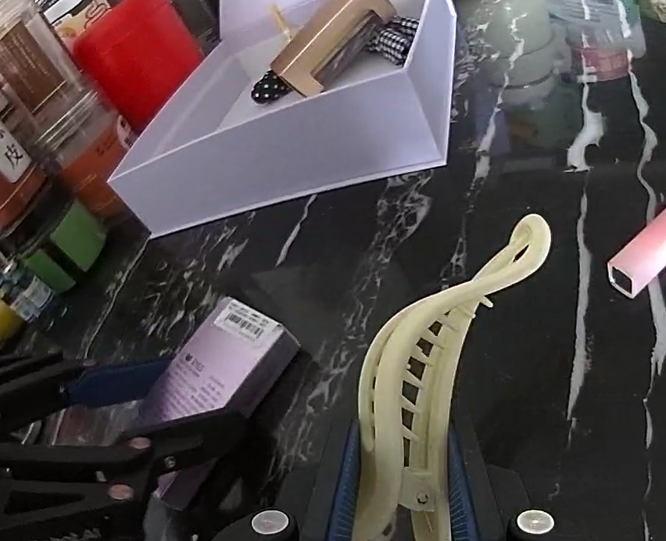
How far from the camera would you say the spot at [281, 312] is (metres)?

0.228 m

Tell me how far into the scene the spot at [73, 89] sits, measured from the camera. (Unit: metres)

0.341 m

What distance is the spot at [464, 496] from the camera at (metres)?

0.079 m

